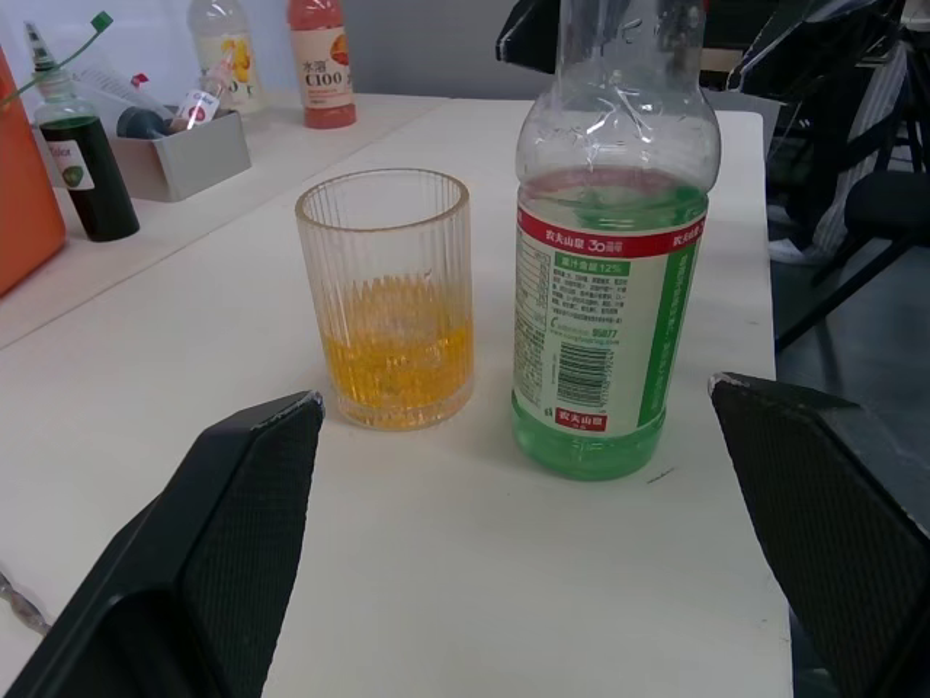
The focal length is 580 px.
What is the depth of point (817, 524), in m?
0.07
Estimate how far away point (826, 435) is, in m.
0.07
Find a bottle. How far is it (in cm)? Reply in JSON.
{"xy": [618, 151], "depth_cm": 16.2}
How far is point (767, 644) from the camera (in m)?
0.16
